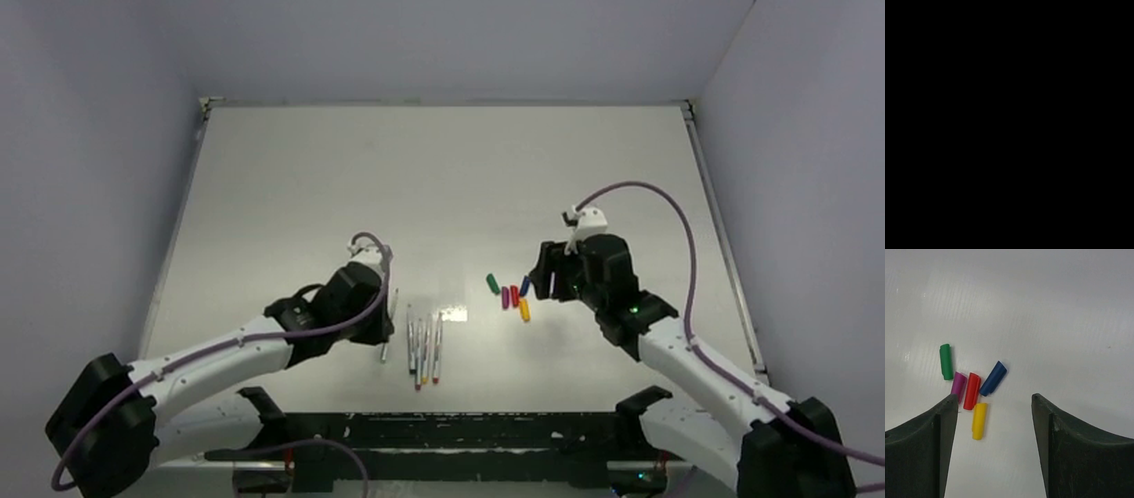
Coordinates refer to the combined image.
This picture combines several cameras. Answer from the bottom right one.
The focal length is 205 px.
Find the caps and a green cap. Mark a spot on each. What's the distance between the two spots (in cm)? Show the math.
Caps: at (972, 390), depth ~ 22.8 cm
Green cap: at (946, 361), depth ~ 23.8 cm
Difference in the image plane ~ 4.6 cm
Depth difference = 23.8 - 22.8 = 1.0 cm
Straight-line distance = sqrt(difference in the image plane**2 + depth difference**2) = sqrt(4.6**2 + 1.0**2) = 4.7 cm
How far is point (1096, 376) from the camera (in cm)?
21.0
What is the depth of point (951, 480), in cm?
23.7
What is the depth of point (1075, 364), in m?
0.215
